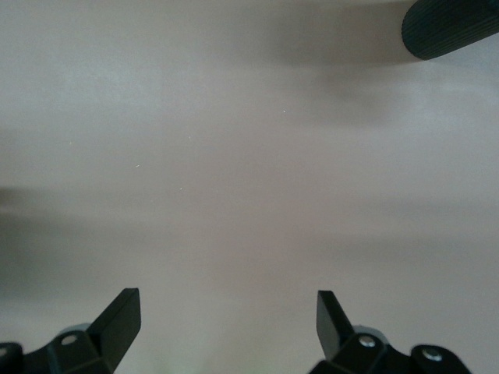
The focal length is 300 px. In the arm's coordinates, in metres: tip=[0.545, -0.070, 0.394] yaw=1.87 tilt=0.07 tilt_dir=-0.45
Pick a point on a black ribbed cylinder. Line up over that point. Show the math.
Black ribbed cylinder: pixel (439, 27)
Going straight down, the gripper lands at: (253, 184)
Offset right in the image ≈ 0.242 m
Offset up in the image ≈ 0.221 m
Image right, in the arm's axes = (cos(yaw), sin(yaw)) = (cos(1.87), sin(1.87)) = (-0.295, 0.956)
Image up, in the arm's axes = (-sin(yaw), cos(yaw)) = (-0.956, -0.295)
Move = offset right · image right + offset up · image up = 0.242 · (-0.295, 0.956) + 0.221 · (-0.956, -0.295) = (-0.283, 0.166) m
New position = tip + move = (0.545, -0.070) + (-0.283, 0.166) = (0.262, 0.096) m
Length of the move = √((-0.283)² + 0.166²) = 0.328 m
Lined up before moving (within 0.02 m)? 0.328 ≥ 0.02, so no
